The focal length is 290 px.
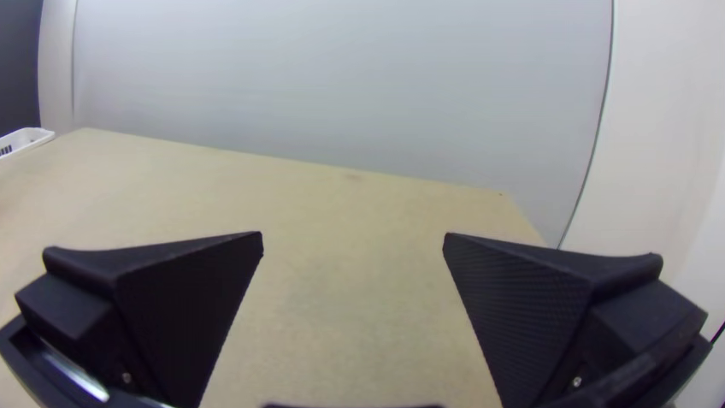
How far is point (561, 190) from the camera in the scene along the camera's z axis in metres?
0.660

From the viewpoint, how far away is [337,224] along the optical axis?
1.245 feet

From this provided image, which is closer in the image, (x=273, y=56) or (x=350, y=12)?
(x=350, y=12)

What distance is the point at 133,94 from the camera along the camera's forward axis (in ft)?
2.216

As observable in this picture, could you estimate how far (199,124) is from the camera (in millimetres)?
692

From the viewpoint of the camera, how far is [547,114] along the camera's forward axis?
0.582 meters

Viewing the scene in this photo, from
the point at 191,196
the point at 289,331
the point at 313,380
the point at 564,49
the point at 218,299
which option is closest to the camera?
the point at 218,299

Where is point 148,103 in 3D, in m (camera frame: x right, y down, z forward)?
(-0.657, -0.283, 0.683)

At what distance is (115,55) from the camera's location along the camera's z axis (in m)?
0.622

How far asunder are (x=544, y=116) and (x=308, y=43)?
1.920 feet

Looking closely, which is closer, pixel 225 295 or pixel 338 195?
pixel 225 295

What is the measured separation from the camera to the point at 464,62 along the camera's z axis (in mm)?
560

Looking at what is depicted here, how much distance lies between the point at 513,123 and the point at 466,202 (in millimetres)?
281

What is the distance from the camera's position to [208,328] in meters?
0.069

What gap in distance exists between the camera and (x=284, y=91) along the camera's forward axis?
63.3 centimetres

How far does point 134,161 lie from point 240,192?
27.9 cm

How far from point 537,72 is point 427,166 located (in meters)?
0.355

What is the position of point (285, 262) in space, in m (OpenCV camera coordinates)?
(-0.079, 0.062, 0.298)

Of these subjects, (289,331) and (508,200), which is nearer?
(289,331)

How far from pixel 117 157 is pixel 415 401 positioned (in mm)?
654

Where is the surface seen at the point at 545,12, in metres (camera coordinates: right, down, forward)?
(0.438, -0.426, 0.474)

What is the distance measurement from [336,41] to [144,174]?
0.483 metres

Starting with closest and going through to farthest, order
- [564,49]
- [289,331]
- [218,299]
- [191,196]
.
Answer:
[218,299]
[289,331]
[191,196]
[564,49]
